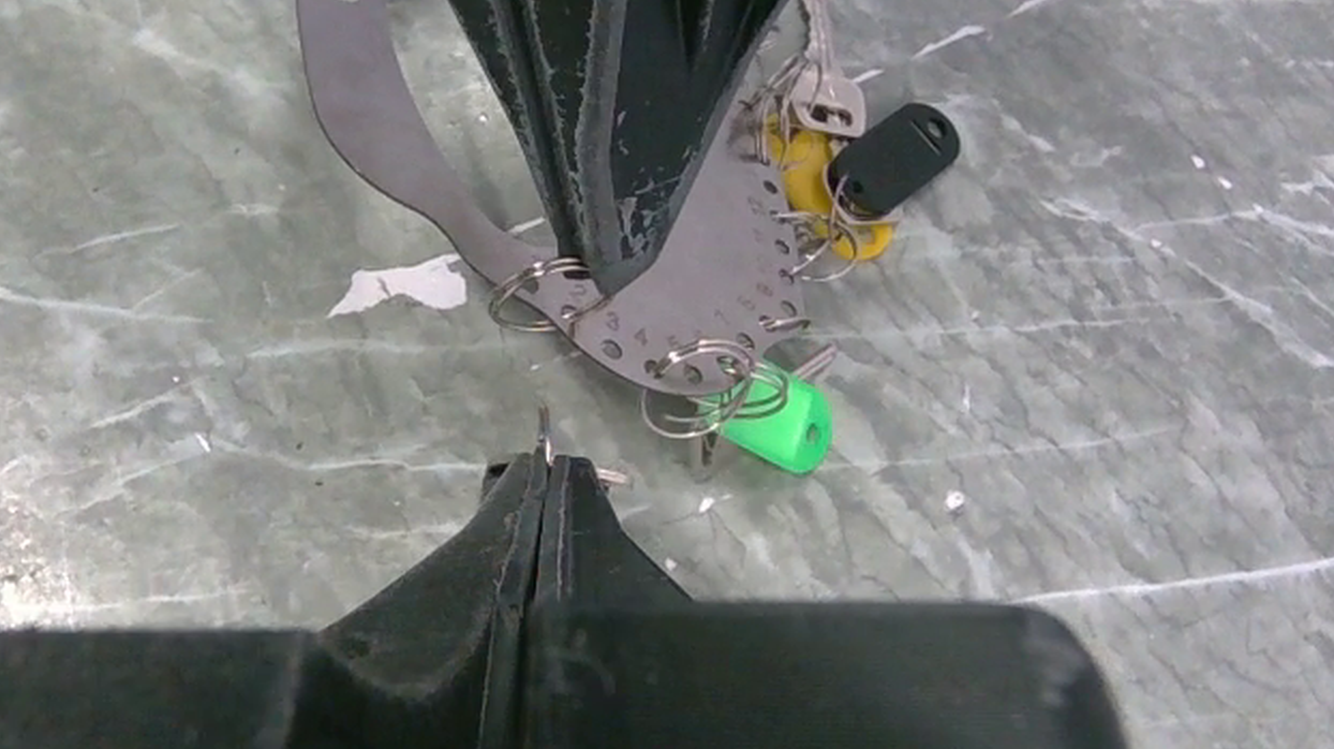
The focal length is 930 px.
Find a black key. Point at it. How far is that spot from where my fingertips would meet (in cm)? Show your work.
Where the fingertips would meet: pixel (555, 480), depth: about 14.9 cm
Black key: pixel (886, 164), depth: about 26.0 cm
Forward = object depth - fingertip depth = 26.0 - 14.9 = 11.1 cm
Right of the fingertips: about 8.8 cm
Down from the fingertips: about -7.4 cm
Distance = sqrt(forward^2 + right^2 + down^2) = sqrt(11.1^2 + 8.8^2 + (-7.4)^2) = 16.0 cm
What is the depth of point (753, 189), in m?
0.248
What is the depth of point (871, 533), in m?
0.238
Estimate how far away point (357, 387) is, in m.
0.222
